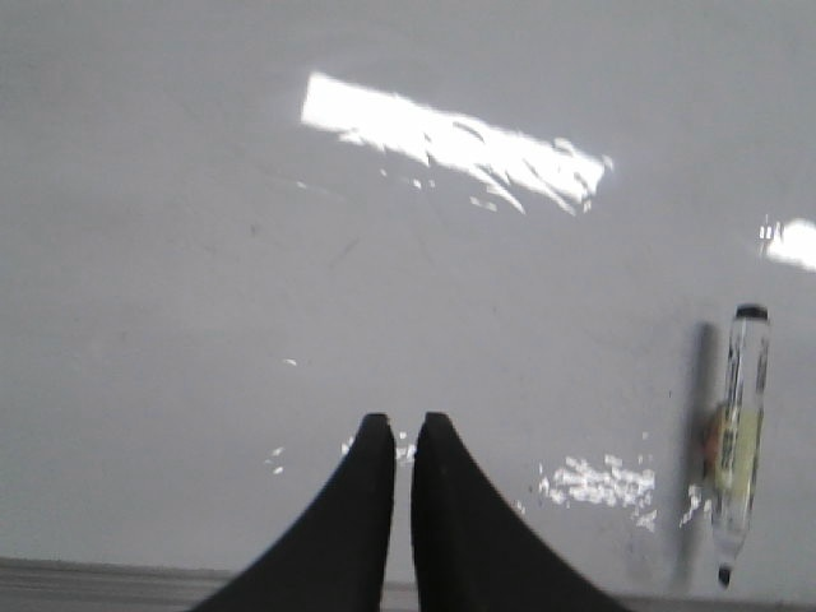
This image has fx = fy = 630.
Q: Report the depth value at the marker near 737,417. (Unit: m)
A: I'd estimate 0.310 metres.
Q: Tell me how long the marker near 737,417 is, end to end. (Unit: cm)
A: Around 13.8 centimetres long.
